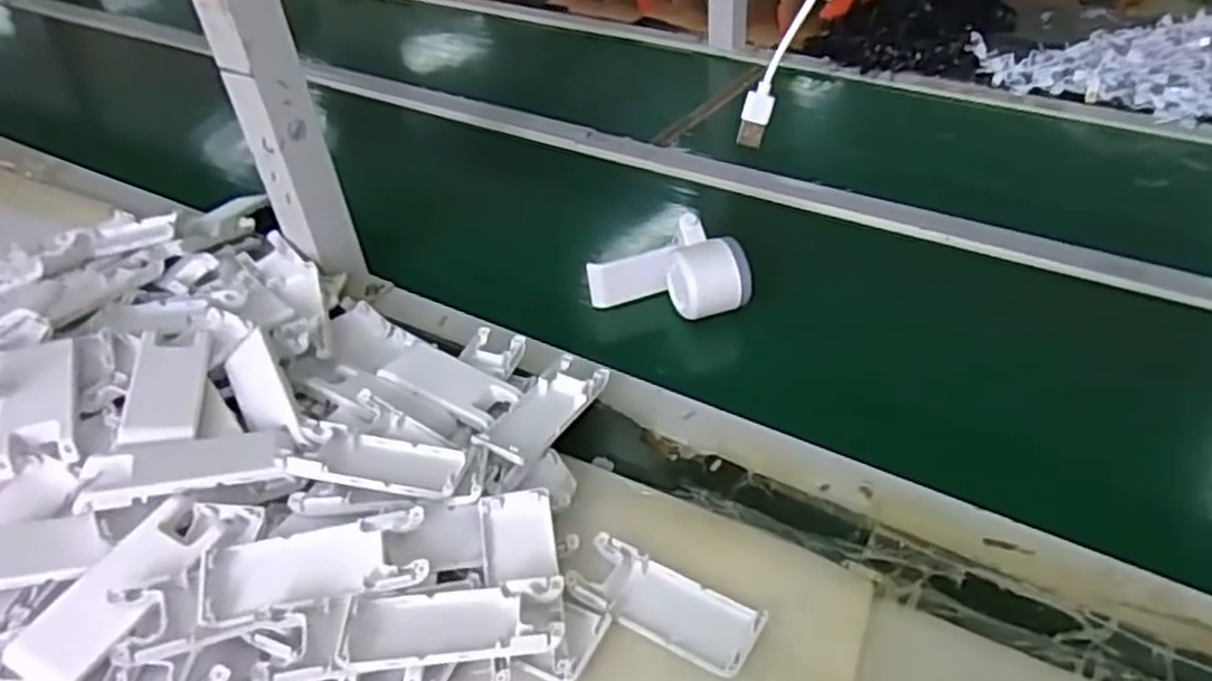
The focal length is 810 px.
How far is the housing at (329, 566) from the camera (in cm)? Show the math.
Edges: (199, 612), (429, 563)
Real size ≈ 11.9 cm
Size in pixels = √((429 - 199)² + (612 - 563)²) = 235 px
Depth = focal length × real size / size in pixels = 810 × 11.9 / 235 = 41.0 cm
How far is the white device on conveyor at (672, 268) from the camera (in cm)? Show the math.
Edges: (585, 267), (750, 267)
Real size ≈ 13.4 cm
Size in pixels = 750 - 585 = 165 px
Depth = focal length × real size / size in pixels = 810 × 13.4 / 165 = 65.8 cm
